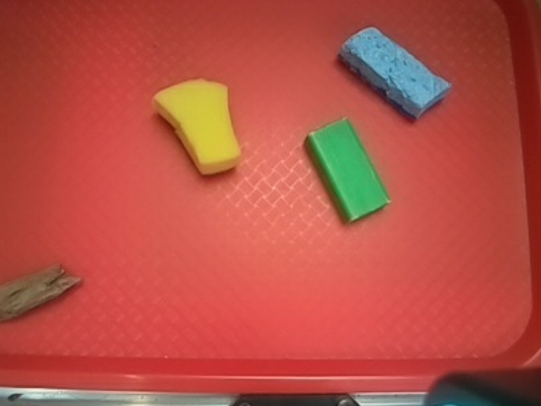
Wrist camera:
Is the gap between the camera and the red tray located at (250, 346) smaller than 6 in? No
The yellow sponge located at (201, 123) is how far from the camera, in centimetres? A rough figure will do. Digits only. 30
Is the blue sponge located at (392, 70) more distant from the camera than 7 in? Yes
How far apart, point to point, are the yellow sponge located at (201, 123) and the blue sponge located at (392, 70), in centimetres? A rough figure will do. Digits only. 13
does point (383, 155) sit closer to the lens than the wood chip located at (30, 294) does No
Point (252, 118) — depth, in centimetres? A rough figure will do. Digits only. 31
